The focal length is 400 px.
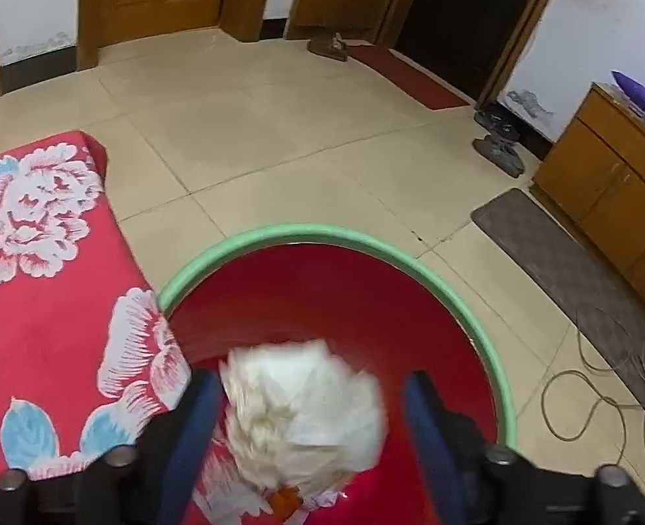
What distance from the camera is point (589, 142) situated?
50.84 inches

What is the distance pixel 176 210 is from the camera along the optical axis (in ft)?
3.290

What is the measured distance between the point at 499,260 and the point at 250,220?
796mm

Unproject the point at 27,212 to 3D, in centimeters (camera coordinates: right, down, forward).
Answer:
(-19.9, -3.6, 21.8)

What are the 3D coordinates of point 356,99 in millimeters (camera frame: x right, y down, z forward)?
(154, -731, 1709)

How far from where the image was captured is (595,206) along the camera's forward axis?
1.363 metres

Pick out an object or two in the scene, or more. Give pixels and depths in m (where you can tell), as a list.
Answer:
- white paper ball (305, 419)
- tabletop (14, 299): 0.179 m
- bin (479, 345): 0.261 m

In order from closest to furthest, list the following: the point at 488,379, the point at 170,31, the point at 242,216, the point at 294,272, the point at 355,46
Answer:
1. the point at 488,379
2. the point at 294,272
3. the point at 242,216
4. the point at 170,31
5. the point at 355,46

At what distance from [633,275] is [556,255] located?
396 millimetres

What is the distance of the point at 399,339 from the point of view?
325 mm

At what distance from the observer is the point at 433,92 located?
209.1 cm

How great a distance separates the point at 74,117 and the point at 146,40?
0.795 m

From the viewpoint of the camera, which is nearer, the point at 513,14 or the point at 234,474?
the point at 234,474

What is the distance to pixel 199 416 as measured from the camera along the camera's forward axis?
95 mm

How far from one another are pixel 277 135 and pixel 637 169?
4.491 feet

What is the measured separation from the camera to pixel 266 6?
1.810 meters

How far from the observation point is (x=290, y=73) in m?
1.738

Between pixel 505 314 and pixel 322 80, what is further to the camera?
pixel 322 80
